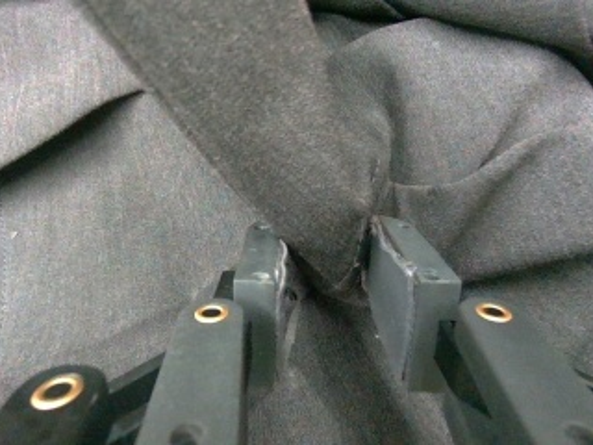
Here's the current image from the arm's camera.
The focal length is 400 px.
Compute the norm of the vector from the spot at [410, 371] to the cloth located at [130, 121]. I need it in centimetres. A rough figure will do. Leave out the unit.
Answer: 14
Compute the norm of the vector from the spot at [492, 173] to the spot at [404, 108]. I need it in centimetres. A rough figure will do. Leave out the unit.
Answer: 4
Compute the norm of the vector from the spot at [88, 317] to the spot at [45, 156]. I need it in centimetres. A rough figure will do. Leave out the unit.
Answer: 8
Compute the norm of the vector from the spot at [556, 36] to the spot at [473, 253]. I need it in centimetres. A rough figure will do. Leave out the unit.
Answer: 8
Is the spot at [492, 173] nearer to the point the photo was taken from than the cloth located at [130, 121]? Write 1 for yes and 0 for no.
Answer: 1
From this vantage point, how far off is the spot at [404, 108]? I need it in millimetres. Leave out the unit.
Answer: 130
